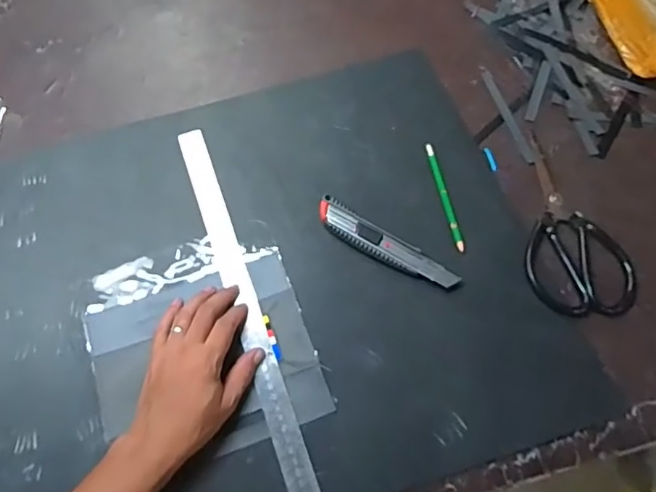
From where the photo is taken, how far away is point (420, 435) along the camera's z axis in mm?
544

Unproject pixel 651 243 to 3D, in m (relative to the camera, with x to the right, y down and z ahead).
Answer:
(0.343, -0.006, 0.632)

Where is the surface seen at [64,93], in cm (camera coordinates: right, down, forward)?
(-34.9, -20.1, 64.4)

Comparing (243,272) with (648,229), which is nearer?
(243,272)

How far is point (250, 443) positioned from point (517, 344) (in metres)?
0.289

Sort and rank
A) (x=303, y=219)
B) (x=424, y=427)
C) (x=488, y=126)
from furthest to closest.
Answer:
(x=488, y=126) > (x=303, y=219) > (x=424, y=427)

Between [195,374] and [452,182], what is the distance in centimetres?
36.4

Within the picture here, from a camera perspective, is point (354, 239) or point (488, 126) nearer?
point (354, 239)

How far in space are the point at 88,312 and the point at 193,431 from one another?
0.595 ft

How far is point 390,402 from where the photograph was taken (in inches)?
21.63

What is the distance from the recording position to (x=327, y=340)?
564mm

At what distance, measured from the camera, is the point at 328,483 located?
0.522 m

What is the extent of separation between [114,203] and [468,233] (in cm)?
41.2

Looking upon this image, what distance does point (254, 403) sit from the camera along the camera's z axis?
540mm

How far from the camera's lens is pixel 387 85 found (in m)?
0.684

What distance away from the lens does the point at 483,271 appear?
0.607 metres

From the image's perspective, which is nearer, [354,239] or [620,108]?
[354,239]

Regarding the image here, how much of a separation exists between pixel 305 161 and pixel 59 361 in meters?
0.350

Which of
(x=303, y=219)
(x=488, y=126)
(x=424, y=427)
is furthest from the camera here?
(x=488, y=126)

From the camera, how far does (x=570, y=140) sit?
2.227 ft

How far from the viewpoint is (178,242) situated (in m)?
0.594

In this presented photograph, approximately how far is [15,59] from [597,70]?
0.788m

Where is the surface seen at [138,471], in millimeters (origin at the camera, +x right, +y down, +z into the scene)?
(-165, 193, 460)
